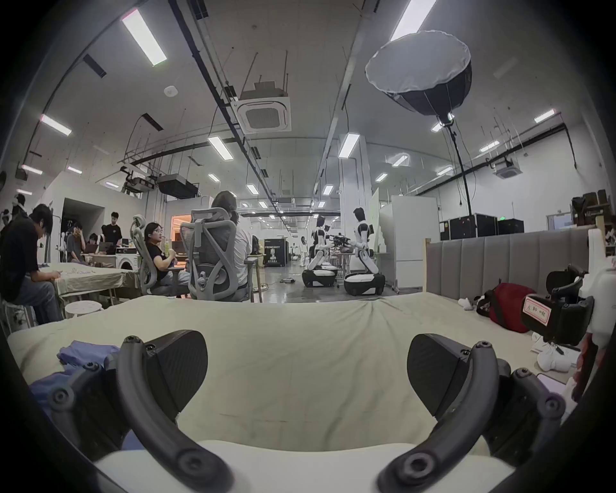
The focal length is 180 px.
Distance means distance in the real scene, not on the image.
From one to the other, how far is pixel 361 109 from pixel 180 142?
20.856 feet

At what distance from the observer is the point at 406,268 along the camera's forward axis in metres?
3.039

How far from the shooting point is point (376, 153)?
21.251 ft

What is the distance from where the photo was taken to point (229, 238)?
1.213 meters

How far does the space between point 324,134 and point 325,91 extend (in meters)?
2.088

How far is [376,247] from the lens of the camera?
3561 mm

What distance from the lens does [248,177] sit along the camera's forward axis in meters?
7.104

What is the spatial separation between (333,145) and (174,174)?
5.922m

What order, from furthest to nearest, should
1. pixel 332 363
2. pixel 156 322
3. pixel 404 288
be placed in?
pixel 404 288 > pixel 156 322 > pixel 332 363

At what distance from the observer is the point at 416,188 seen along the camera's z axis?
6927 mm

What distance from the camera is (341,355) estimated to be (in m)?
0.466

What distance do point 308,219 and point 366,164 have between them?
330.8 cm

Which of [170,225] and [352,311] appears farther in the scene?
[170,225]

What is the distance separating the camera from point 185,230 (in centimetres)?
113.7

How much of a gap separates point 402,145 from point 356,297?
6677 mm

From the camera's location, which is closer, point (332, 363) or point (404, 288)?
point (332, 363)

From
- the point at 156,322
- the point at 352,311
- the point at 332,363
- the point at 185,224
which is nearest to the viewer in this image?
the point at 332,363

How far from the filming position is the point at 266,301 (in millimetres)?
2865

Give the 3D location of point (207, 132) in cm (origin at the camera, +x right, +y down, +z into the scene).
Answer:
(-343.1, -386.8, 478.2)

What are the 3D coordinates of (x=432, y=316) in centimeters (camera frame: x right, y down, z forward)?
(55.7, 31.3, 66.3)

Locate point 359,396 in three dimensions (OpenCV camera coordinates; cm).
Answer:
(10.6, 31.1, 28.6)

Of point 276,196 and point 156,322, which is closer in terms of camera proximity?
point 156,322

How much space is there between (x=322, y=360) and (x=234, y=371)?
9.42 inches
